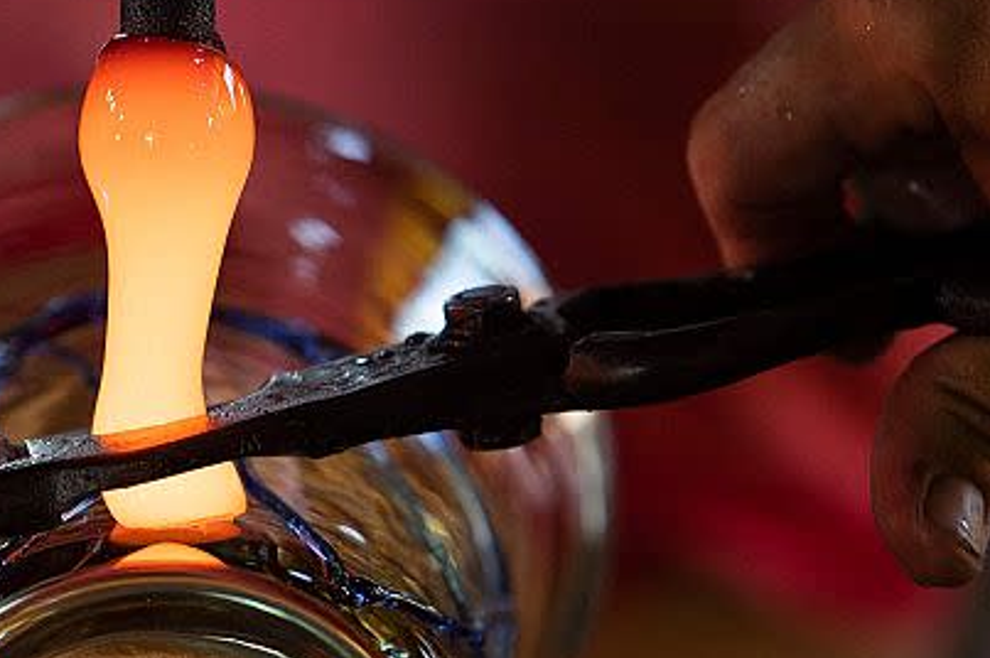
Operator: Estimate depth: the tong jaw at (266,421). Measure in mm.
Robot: Approximately 503 mm.
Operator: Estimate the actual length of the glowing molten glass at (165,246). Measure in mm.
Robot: Approximately 65 mm.
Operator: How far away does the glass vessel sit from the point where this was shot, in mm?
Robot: Approximately 496 mm.
